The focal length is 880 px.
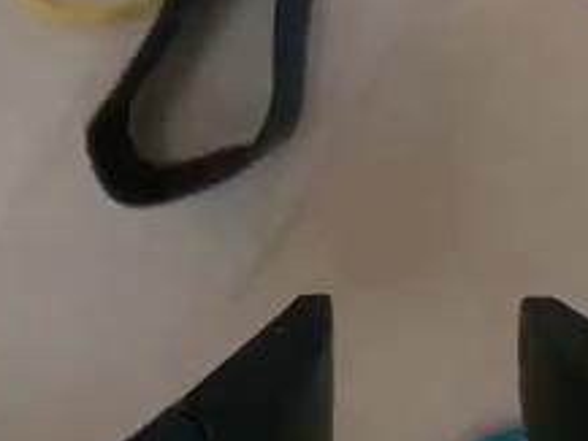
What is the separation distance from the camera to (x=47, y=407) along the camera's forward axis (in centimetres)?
17.8

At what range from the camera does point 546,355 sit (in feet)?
0.31

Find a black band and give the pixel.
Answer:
(212, 68)

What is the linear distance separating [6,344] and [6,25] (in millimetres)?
63

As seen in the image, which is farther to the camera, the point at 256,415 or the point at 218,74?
the point at 218,74

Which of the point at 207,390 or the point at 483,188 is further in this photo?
the point at 483,188

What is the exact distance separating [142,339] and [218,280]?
20 mm

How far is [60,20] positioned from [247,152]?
46 mm

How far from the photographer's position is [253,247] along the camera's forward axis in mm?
166

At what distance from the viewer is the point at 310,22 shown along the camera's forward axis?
15.8 centimetres

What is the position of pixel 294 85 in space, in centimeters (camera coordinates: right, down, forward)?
(0.0, -2.4, 15.6)

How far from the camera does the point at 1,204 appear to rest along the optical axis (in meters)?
0.17

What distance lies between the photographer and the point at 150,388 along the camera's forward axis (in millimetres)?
174

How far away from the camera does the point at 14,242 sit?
17.3cm

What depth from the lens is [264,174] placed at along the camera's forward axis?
163 millimetres

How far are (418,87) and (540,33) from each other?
0.02 meters

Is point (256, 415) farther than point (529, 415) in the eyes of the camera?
No

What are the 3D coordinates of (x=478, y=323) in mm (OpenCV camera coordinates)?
(34, 19, 162)
